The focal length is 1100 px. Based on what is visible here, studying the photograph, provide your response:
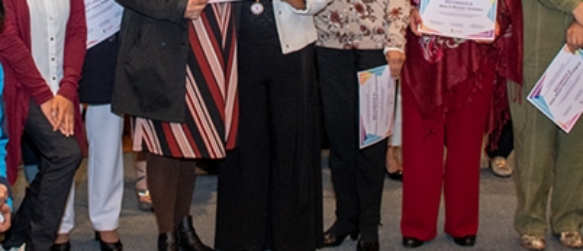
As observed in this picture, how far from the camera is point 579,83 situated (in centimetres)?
427

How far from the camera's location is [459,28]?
4.14 metres

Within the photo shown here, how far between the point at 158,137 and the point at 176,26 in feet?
1.31

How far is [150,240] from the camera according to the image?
14.7 feet

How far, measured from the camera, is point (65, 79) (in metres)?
3.78

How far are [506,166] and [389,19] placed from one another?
2.09 metres

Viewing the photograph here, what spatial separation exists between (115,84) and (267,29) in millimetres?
588

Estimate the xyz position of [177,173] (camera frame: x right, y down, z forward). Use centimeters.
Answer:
(-42, 18, 404)

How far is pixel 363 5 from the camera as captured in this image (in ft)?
13.6

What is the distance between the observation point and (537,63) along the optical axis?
432 cm

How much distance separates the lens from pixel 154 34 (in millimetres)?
3813

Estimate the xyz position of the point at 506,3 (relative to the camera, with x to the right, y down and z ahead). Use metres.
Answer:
(0.83, -0.47, 4.27)

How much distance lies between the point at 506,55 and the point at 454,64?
0.25 metres

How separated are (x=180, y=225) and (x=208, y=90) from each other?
0.61m

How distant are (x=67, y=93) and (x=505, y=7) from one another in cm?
171

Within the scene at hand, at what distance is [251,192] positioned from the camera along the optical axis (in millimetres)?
4115

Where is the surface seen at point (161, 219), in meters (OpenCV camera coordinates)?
(-0.47, 0.34, 3.99)

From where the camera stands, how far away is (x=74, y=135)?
3856mm
